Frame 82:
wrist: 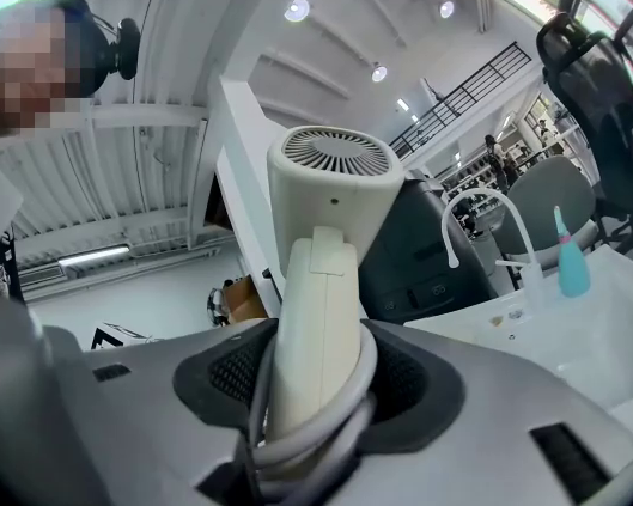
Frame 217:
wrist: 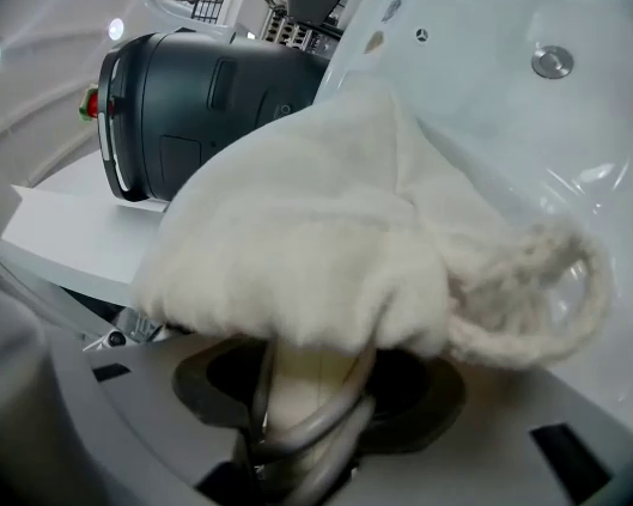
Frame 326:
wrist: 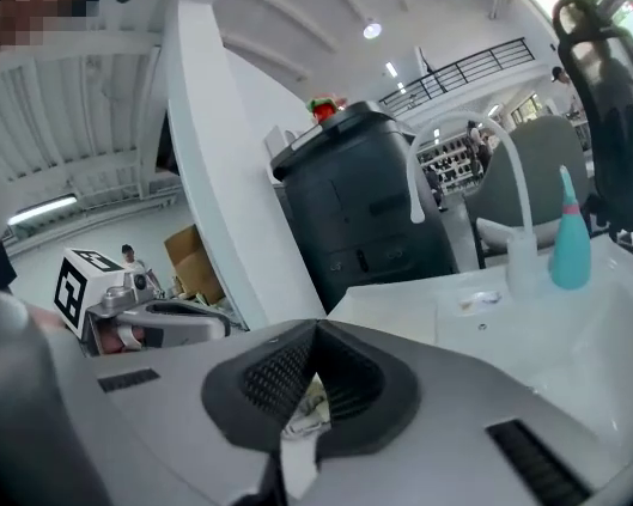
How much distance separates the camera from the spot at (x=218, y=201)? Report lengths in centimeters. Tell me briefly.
Approximately 50.1 cm.
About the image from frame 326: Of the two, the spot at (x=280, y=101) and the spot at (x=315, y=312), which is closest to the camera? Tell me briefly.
That's the spot at (x=315, y=312).
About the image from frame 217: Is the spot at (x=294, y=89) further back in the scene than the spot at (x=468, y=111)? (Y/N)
Y
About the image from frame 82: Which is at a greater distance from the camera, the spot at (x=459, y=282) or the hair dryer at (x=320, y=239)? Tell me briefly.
The spot at (x=459, y=282), I'd say.
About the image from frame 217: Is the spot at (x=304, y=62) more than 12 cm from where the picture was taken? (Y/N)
Y
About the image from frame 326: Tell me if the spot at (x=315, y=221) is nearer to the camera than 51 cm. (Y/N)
N
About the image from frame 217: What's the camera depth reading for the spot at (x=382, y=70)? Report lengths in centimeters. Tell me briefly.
It's 14.8 cm away.
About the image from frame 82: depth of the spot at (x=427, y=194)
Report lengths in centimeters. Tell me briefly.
It's 63.4 cm away.
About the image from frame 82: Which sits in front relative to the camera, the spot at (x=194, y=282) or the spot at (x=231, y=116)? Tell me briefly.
It's the spot at (x=231, y=116).
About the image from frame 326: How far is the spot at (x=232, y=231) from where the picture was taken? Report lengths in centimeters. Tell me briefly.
I'd estimate 52.6 cm.
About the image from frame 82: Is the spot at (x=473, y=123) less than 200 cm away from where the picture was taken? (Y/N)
N
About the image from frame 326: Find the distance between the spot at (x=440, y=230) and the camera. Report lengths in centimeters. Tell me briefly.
Approximately 52.3 cm.
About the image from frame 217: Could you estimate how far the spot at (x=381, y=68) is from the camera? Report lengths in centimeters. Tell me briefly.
Estimated at 14.8 cm.
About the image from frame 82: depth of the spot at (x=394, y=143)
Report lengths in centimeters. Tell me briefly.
Its depth is about 505.2 cm.
